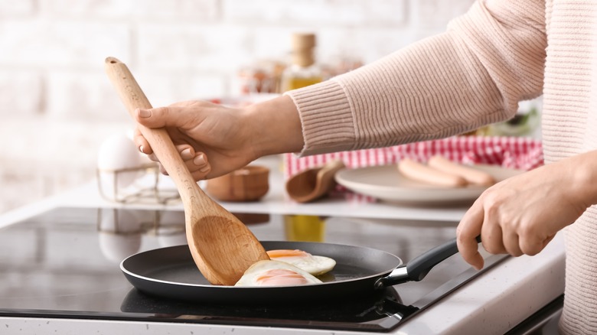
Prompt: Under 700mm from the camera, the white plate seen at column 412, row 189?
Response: No.

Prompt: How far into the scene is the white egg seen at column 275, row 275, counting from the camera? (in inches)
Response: Depth: 50.2in.

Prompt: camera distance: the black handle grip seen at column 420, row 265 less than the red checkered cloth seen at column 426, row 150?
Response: Yes.

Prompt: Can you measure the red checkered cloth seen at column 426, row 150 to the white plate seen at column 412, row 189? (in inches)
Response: Estimated: 10.6in.

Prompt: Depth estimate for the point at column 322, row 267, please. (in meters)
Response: 1.355m, roughly.

